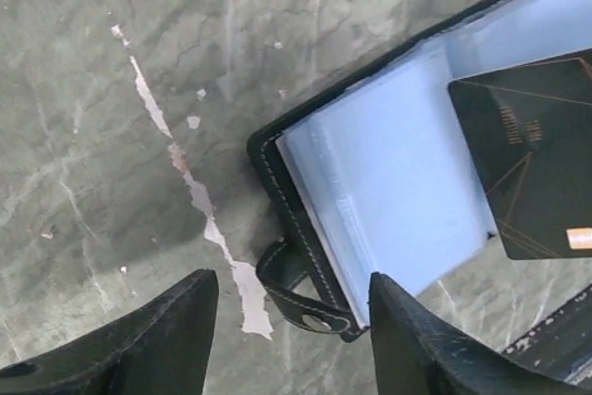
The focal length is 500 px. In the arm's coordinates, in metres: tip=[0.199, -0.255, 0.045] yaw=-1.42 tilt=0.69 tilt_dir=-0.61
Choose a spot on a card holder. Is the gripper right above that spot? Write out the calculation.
Card holder: pixel (297, 258)
Where the gripper would land: (264, 240)
Gap right in the picture ≈ 0.012 m
Gap up in the picture ≈ -0.009 m
Picture right, in the arm's axes = (cos(yaw), sin(yaw)) = (cos(-1.42), sin(-1.42)) = (0.150, -0.989)
Picture up, in the arm's axes = (-sin(yaw), cos(yaw)) = (0.989, 0.150)
Move = gap right × picture right + gap up × picture up = 0.012 × (0.150, -0.989) + (-0.009) × (0.989, 0.150) = (-0.007, -0.013) m
Goal = tip + move = (0.199, -0.255) + (-0.007, -0.013) = (0.192, -0.268) m
Length of the move = √((-0.007)² + (-0.013)²) = 0.015 m
Lined up (within 0.02 m)? 0.015 < 0.02, so yes
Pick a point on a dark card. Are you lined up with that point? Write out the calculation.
Dark card: pixel (555, 128)
Where the gripper would land: (264, 240)
Gap right in the picture ≈ 0.073 m
Gap up in the picture ≈ 0.043 m
Picture right, in the arm's axes = (cos(yaw), sin(yaw)) = (cos(-1.42), sin(-1.42)) = (0.150, -0.989)
Picture up, in the arm's axes = (-sin(yaw), cos(yaw)) = (0.989, 0.150)
Move = gap right × picture right + gap up × picture up = 0.073 × (0.150, -0.989) + 0.043 × (0.989, 0.150) = (0.053, -0.066) m
Goal = tip + move = (0.199, -0.255) + (0.053, -0.066) = (0.252, -0.321) m
Length of the move = √(0.053² + (-0.066)²) = 0.085 m
Lined up (within 0.02 m)? 0.085 ≥ 0.02, so no
